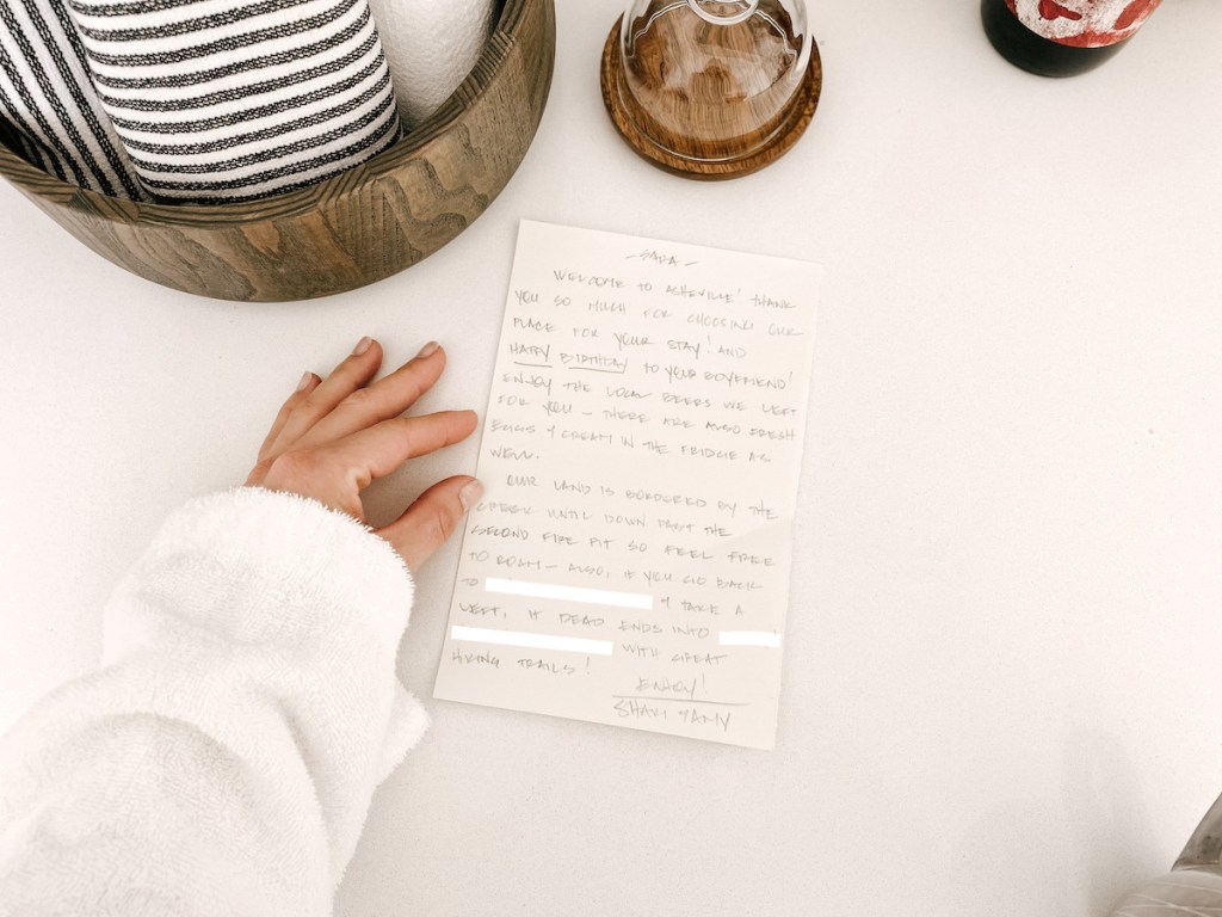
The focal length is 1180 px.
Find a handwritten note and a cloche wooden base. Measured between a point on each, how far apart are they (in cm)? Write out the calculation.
Handwritten note: pixel (635, 490), depth ≈ 50.9 cm
Cloche wooden base: pixel (711, 153), depth ≈ 53.6 cm
Gap across the image ≈ 15.5 cm
Depth gap = 53.6 - 50.9 = 2.7 cm
Total distance = √(gap across the image² + depth gap²) = √(15.5² + 2.7²) = 15.7 cm
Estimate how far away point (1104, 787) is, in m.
0.48
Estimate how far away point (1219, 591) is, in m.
0.50
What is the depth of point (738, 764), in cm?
48.3
